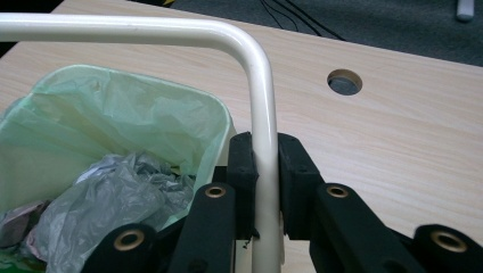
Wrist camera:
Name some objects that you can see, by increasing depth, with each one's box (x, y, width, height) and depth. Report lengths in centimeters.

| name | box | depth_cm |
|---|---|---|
| gray plastic bag | [33, 154, 161, 119] | 18.1 |
| green plastic bag | [0, 65, 235, 147] | 20.0 |

